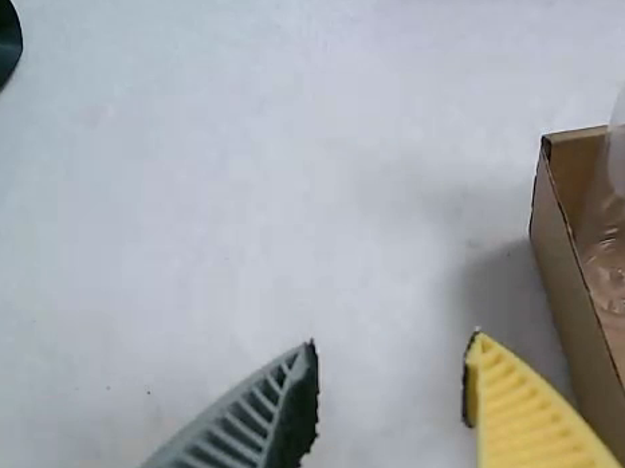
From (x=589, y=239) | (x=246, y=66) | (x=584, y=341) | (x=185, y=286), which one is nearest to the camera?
(x=584, y=341)

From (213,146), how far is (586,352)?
0.700ft

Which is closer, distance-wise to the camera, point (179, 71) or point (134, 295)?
point (134, 295)

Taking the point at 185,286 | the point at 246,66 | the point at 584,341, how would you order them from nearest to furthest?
1. the point at 584,341
2. the point at 185,286
3. the point at 246,66

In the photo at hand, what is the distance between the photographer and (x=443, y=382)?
0.711ft

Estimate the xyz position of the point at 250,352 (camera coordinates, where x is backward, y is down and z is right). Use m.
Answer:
(-0.237, 0.046, -0.024)

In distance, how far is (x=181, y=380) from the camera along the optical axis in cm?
23.5

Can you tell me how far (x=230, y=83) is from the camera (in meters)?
0.356

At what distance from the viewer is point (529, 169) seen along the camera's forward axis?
278 millimetres

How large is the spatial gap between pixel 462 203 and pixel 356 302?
0.071m

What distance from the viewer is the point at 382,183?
0.286 meters

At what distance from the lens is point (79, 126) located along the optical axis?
34.9 centimetres

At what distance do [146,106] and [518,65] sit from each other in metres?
0.209

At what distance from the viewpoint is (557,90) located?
31.1 centimetres

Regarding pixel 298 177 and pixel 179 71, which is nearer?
pixel 298 177

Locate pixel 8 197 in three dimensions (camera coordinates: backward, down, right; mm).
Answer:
(-320, -18, -153)

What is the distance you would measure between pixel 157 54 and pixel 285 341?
23.0cm

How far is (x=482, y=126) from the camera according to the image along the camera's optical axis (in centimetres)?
30.1

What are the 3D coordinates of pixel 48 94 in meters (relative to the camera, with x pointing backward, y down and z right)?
(-0.374, -0.082, -0.155)

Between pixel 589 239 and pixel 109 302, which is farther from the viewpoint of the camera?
pixel 109 302

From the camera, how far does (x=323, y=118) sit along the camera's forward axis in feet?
1.061

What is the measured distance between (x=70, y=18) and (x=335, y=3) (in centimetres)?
18.1

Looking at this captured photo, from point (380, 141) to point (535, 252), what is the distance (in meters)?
0.101
